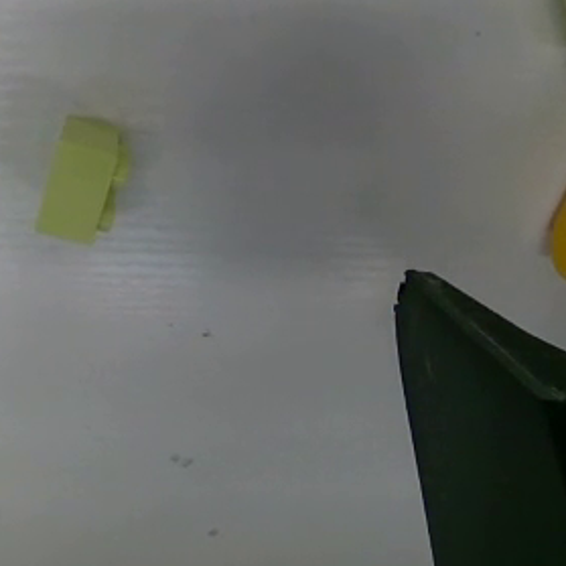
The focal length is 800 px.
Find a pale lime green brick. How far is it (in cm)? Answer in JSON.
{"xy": [92, 159], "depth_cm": 24.9}
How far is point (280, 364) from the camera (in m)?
0.311
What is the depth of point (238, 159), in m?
0.282
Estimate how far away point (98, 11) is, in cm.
26.1
